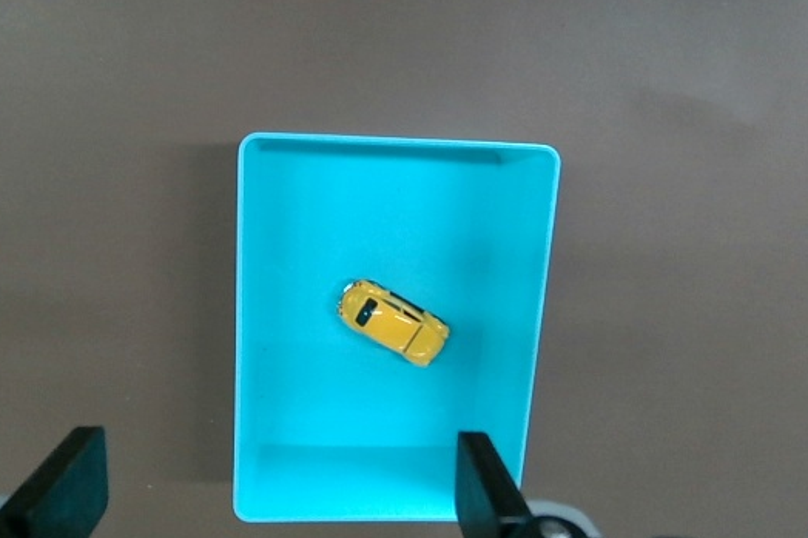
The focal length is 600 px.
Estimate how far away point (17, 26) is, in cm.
49.9
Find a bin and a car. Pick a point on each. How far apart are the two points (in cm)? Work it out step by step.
Bin: at (261, 318), depth: about 56.4 cm
Car: at (397, 321), depth: about 53.8 cm
Difference in the image plane: about 12.5 cm
Depth difference = 56.4 - 53.8 = 2.6 cm
Distance = sqrt(difference in the image plane^2 + depth difference^2) = sqrt(12.5^2 + 2.6^2) = 12.8 cm
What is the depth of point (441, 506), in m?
0.519
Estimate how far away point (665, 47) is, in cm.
53.4
